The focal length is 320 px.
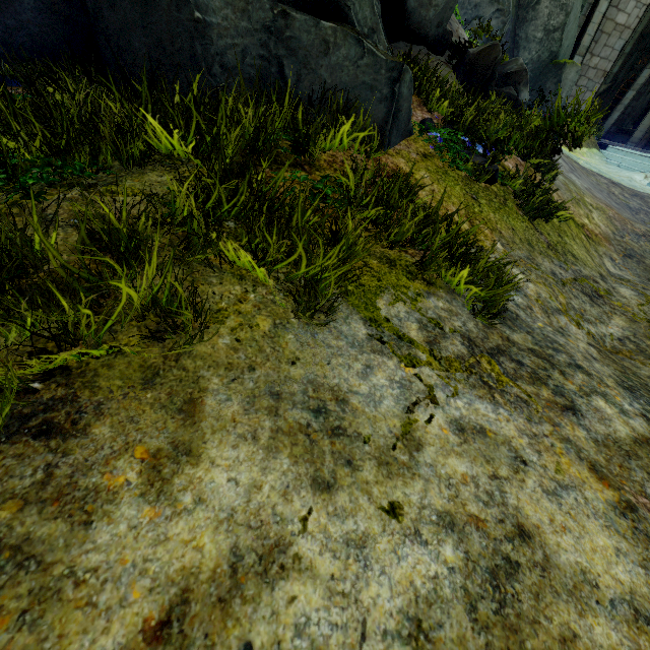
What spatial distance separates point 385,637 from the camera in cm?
75

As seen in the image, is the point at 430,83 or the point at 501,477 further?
the point at 430,83

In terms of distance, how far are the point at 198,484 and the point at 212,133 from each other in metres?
1.93

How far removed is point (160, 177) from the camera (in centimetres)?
206

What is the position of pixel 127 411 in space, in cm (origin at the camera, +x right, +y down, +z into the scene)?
(-62, 27, 102)

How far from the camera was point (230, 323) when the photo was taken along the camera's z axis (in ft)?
4.47

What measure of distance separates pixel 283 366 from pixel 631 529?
1370mm

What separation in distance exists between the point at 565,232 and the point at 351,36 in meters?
3.71

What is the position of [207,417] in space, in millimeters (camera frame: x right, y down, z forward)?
(-385, 305, 1065)

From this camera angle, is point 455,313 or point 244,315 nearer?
point 244,315

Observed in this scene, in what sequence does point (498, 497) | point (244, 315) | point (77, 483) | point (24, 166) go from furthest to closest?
point (24, 166), point (244, 315), point (498, 497), point (77, 483)

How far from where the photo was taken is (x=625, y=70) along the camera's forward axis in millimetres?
20359

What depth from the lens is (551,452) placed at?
1.33m

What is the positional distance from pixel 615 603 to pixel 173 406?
4.69ft

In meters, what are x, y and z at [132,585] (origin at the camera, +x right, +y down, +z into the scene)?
(-0.43, 0.59, 0.73)

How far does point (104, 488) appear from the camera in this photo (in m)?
0.87

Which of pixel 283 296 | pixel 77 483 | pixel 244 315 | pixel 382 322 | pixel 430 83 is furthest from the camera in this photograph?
pixel 430 83

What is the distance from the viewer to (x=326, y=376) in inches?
51.5

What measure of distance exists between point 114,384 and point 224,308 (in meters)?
0.51

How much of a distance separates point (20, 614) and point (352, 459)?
2.74ft

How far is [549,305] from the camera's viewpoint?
286 centimetres

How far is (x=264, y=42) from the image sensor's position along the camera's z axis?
2.89 meters

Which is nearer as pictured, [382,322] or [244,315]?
[244,315]
